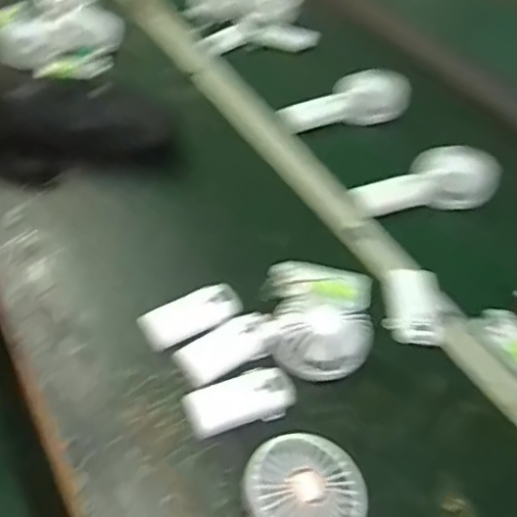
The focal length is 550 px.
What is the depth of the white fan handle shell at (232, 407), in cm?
51.0
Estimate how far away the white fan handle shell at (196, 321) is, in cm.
57.1
